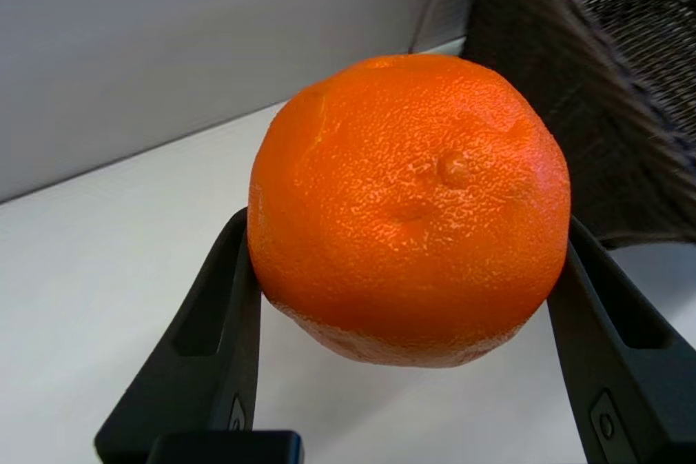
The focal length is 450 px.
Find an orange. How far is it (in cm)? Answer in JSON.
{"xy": [409, 207], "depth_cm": 7.5}
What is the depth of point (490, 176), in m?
0.077
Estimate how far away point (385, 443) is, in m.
0.190
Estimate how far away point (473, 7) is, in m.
0.216
